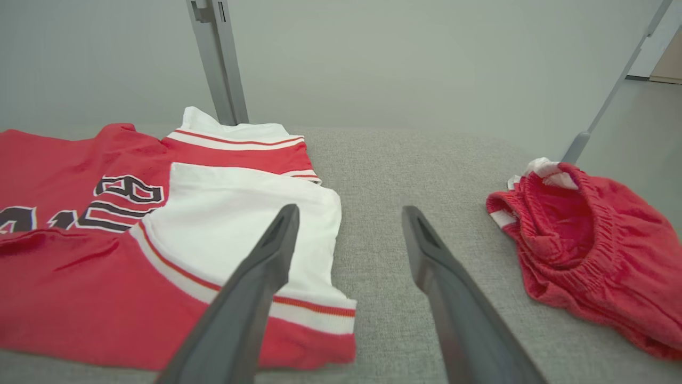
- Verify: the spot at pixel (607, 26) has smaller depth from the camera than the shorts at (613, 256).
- nope
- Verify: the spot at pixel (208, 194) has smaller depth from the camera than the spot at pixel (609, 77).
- yep
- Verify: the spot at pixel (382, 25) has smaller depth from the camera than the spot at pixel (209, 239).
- nope
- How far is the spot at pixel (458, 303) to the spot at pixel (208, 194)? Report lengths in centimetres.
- 18.6 centimeters
